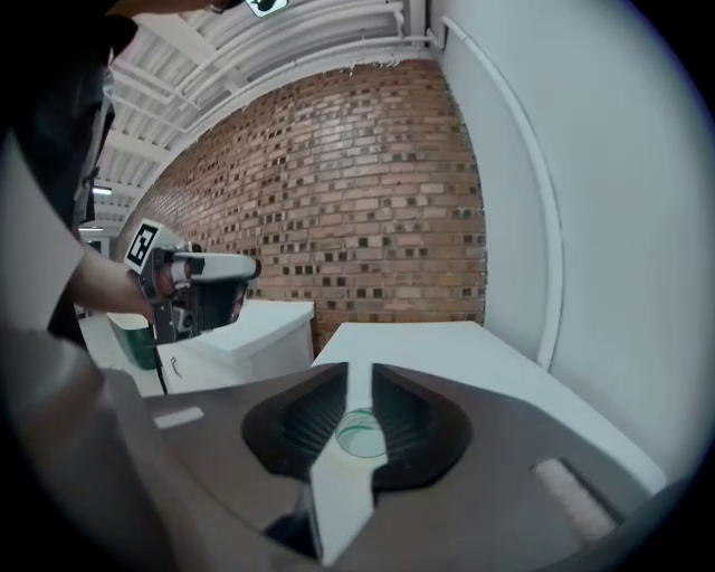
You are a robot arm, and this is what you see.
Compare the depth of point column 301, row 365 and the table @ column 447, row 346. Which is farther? point column 301, row 365
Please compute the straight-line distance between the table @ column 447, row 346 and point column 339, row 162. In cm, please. 94.4 centimeters
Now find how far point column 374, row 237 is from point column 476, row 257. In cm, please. 47.3 centimeters
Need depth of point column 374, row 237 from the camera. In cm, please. 75.7 centimeters
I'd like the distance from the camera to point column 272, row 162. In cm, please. 83.0 centimeters
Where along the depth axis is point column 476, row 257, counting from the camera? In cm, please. 67.2 centimeters
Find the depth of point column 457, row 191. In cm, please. 65.8 centimeters
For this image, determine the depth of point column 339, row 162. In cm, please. 75.4 centimeters
